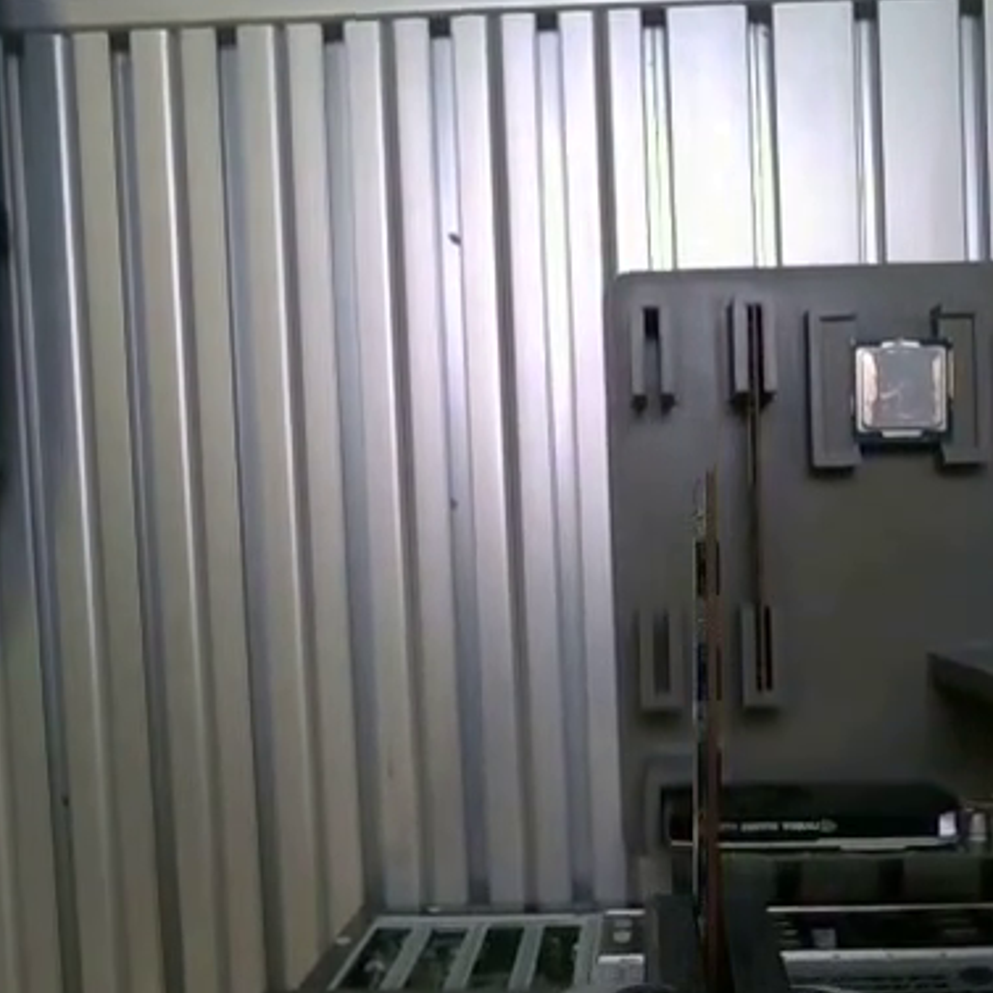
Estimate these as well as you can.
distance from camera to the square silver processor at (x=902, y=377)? roughly 37.0 cm
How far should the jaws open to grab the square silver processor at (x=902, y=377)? roughly 3.4 cm
